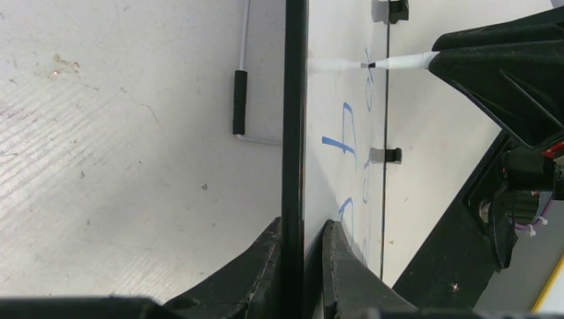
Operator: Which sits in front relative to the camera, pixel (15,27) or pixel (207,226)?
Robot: pixel (15,27)
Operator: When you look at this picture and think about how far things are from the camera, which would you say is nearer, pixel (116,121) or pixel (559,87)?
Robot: pixel (559,87)
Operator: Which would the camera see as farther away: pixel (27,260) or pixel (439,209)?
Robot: pixel (439,209)
